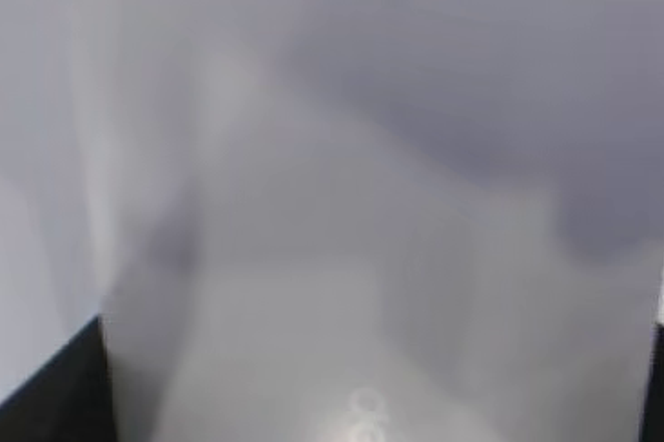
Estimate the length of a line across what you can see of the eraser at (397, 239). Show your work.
Physical size ≈ 5.7 cm
Endpoints: (115, 238), (663, 241)
Apparent size = √((663 - 115)² + (241 - 238)²) = 548 px
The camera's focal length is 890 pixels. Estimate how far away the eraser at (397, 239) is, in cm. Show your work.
Depth = focal length · physical size / apparent size = 890 · 5.7 / 548 = 9.3 cm
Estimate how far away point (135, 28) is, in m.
0.086
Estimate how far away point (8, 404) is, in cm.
9.2
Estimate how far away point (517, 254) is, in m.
0.092
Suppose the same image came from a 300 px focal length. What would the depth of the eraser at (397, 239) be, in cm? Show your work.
Depth = focal length · physical size / apparent size = 300 · 5.7 / 548 = 3.1 cm
